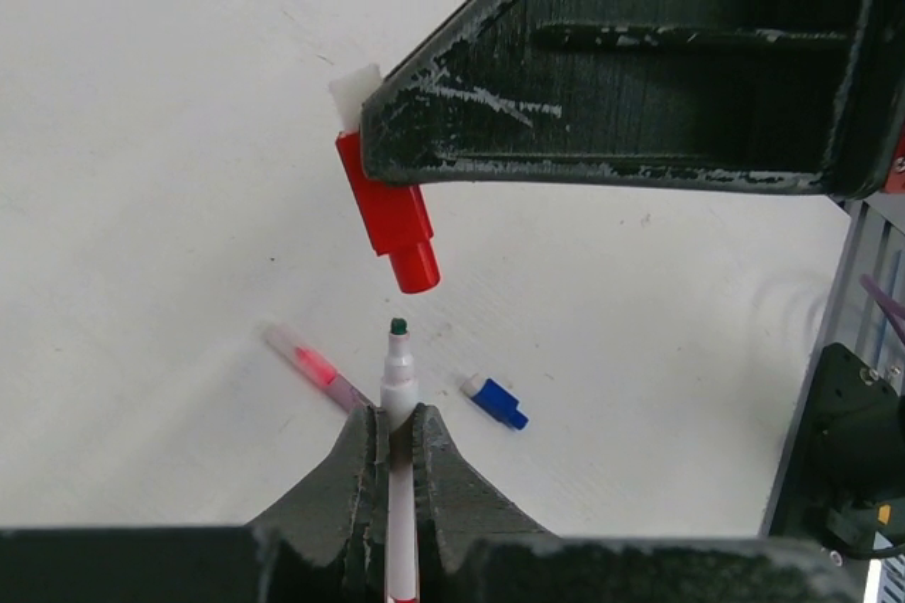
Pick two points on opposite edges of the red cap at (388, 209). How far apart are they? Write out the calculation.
Real size ~ 1.2 cm
Edges: (364, 219), (421, 198)
Size in pixels = sqrt((421 - 364)**2 + (219 - 198)**2) = 61 px
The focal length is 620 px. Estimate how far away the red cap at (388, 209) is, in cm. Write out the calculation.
Depth = focal length * real size / size in pixels = 620 * 1.2 / 61 = 12.2 cm
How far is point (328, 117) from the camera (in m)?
0.399
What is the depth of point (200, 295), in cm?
32.0
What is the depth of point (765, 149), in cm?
11.1
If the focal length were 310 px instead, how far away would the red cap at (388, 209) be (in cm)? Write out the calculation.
Depth = focal length * real size / size in pixels = 310 * 1.2 / 61 = 6.1 cm
